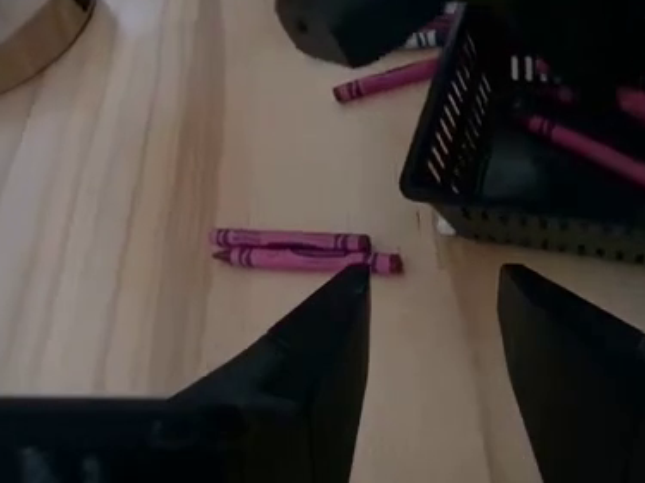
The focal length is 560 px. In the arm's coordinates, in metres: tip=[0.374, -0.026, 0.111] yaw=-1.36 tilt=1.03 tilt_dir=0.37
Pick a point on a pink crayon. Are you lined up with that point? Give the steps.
Pink crayon: at (644, 174)
Spot straight below the gripper: (499, 440)
Gap right in the picture ≈ 0.073 m
Gap up in the picture ≈ 0.098 m
Picture right, in the arm's axes = (cos(yaw), sin(yaw)) = (cos(-1.36), sin(-1.36)) = (0.209, -0.978)
Picture up, in the arm's axes = (-sin(yaw), cos(yaw)) = (0.978, 0.209)
Move = gap right × picture right + gap up × picture up = 0.073 × (0.209, -0.978) + 0.098 × (0.978, 0.209) = (0.111, -0.051) m
Target = tip + move = (0.374, -0.026) + (0.111, -0.051) = (0.485, -0.077) m
Length of the move = √(0.111² + (-0.051)²) = 0.122 m
Lined up (within 0.02 m)? 0.122 ≥ 0.02, so no
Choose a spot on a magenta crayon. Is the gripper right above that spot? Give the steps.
Magenta crayon: at (310, 260)
Spot straight below the gripper: (499, 440)
Gap right in the picture ≈ -0.074 m
Gap up in the picture ≈ 0.079 m
Picture right, in the arm's axes = (cos(yaw), sin(yaw)) = (cos(-1.36), sin(-1.36)) = (0.209, -0.978)
Picture up, in the arm's axes = (-sin(yaw), cos(yaw)) = (0.978, 0.209)
Move = gap right × picture right + gap up × picture up = -0.074 × (0.209, -0.978) + 0.079 × (0.978, 0.209) = (0.062, 0.089) m
Target = tip + move = (0.374, -0.026) + (0.062, 0.089) = (0.436, 0.063) m
Length of the move = √(0.062² + 0.089²) = 0.108 m
Lined up (within 0.02 m)? 0.108 ≥ 0.02, so no
